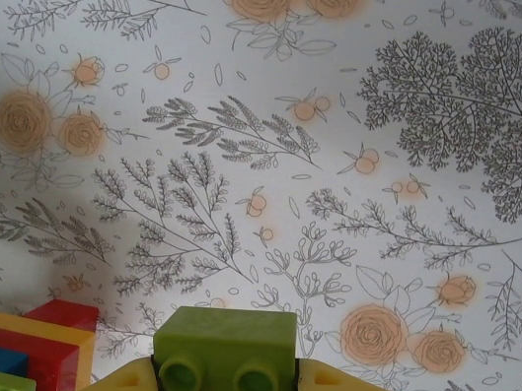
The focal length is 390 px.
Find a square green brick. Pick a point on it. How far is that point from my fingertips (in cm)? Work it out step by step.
Where the fingertips would meet: pixel (226, 382), depth ≈ 9.3 cm
Square green brick: pixel (224, 361), depth ≈ 8.3 cm
Ahead = object depth - fingertip depth = 8.3 - 9.3 = -1.0 cm
Right of the fingertips ≈ -0.1 cm
Down from the fingertips ≈ -0.8 cm
Straight-line distance = √(ahead² + right² + down²) = √((-1.0)² + (-0.1)² + (-0.8)²) = 1.3 cm
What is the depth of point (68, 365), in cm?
18.7
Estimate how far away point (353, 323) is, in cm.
23.7
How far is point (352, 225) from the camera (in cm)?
23.0
